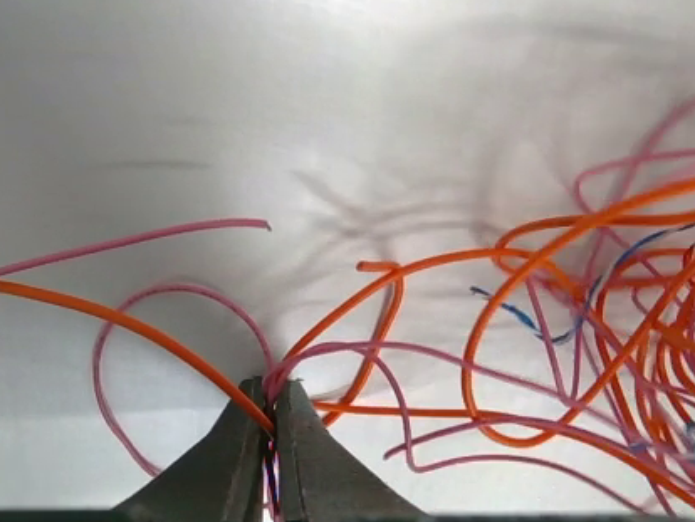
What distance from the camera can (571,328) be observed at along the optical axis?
164 mm

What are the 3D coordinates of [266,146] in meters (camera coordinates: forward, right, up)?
(0.120, -0.016, 0.021)

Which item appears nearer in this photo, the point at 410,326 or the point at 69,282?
the point at 69,282

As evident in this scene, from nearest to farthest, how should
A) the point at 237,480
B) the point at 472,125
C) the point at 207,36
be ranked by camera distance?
1. the point at 237,480
2. the point at 207,36
3. the point at 472,125

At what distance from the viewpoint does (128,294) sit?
125 mm

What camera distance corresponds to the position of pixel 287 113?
0.390 ft

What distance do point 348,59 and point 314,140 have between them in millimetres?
15

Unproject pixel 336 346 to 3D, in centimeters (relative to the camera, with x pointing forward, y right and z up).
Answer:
(14.4, -0.3, -1.9)

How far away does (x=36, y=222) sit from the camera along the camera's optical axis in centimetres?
11.3

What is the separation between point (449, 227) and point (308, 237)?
0.030 m

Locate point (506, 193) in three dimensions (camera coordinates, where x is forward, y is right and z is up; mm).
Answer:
(141, 32, 13)

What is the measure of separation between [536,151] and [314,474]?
0.084 meters

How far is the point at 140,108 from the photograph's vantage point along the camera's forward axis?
0.110m

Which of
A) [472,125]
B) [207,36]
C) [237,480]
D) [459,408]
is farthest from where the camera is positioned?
[459,408]

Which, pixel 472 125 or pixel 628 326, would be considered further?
pixel 628 326

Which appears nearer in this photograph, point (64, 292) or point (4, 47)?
point (4, 47)

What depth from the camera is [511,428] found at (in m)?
0.177

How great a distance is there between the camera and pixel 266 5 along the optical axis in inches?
4.31

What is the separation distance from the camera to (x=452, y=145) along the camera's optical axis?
0.132 meters

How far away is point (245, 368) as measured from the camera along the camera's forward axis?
0.465ft

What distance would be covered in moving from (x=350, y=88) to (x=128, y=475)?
0.330 feet

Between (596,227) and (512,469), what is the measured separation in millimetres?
77

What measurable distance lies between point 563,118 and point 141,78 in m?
0.082
